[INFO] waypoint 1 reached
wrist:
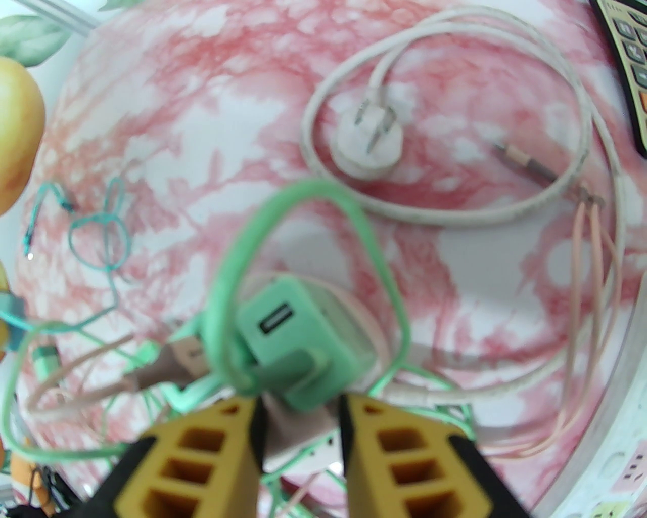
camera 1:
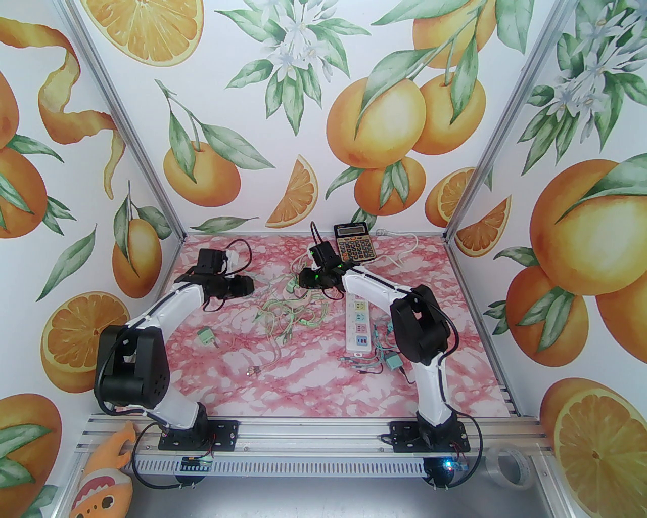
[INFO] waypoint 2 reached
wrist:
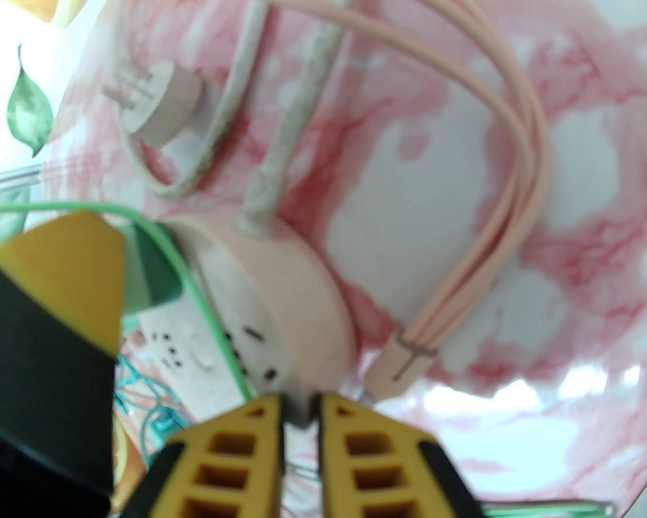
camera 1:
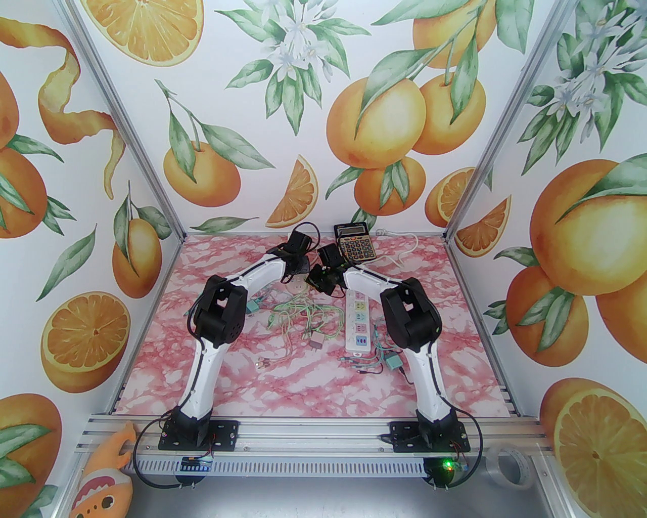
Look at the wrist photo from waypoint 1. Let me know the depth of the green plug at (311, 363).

9.0 cm

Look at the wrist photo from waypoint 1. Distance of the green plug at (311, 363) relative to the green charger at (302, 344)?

0.7 cm

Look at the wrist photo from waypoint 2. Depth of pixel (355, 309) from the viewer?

10.4 cm

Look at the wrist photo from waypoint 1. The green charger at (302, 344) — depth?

9.6 cm

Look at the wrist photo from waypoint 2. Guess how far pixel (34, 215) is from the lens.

47.4 cm

